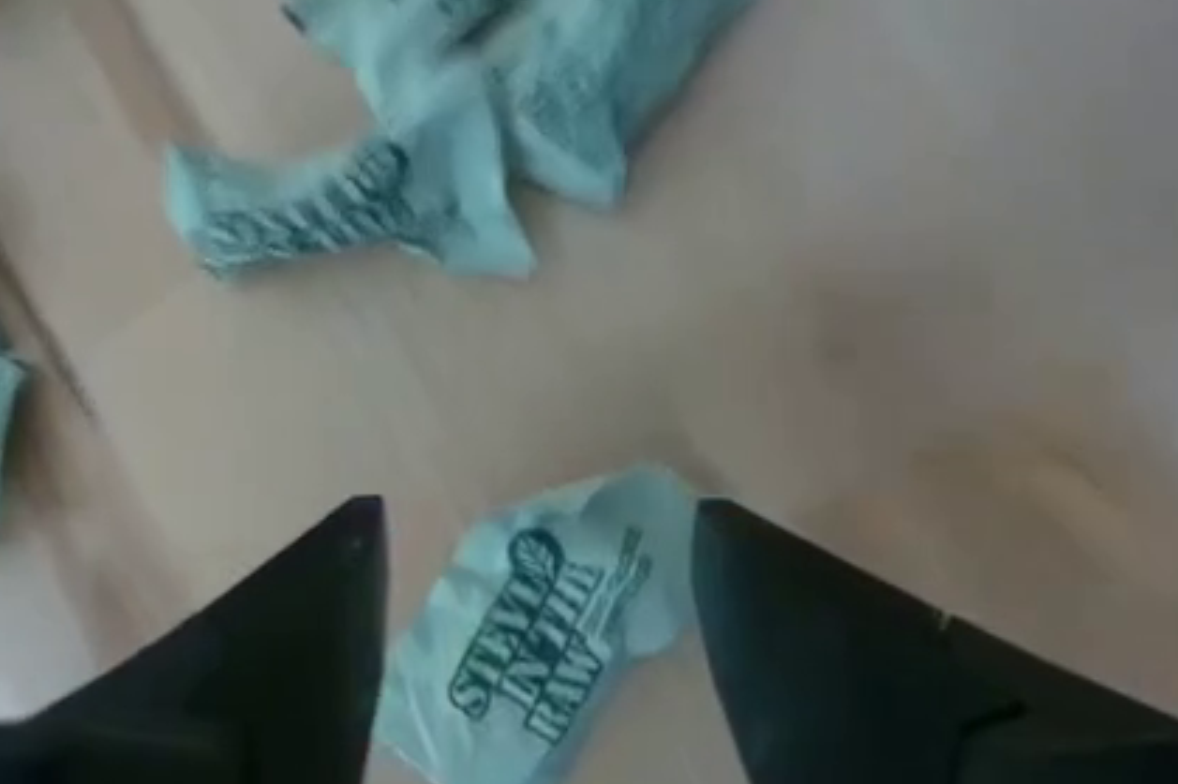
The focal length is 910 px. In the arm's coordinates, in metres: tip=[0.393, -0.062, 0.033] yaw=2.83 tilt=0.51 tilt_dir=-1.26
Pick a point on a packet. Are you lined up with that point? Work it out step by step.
Packet: at (560, 591)
Spot straight below the gripper: (571, 524)
Offset right in the picture ~ -0.002 m
Offset up in the picture ~ -0.010 m
Picture right, in the arm's axes = (cos(yaw), sin(yaw)) = (cos(2.83), sin(2.83)) = (-0.952, 0.307)
Picture up, in the arm's axes = (-sin(yaw), cos(yaw)) = (-0.307, -0.952)
Move = offset right * picture right + offset up * picture up = -0.002 * (-0.952, 0.307) + (-0.010) * (-0.307, -0.952) = (0.005, 0.009) m
New position = tip + move = (0.393, -0.062) + (0.005, 0.009) = (0.398, -0.053) m
Length of the move = sqrt(0.005**2 + 0.009**2) = 0.010 m
Lined up (within 0.02 m)? 0.010 < 0.02, so yes
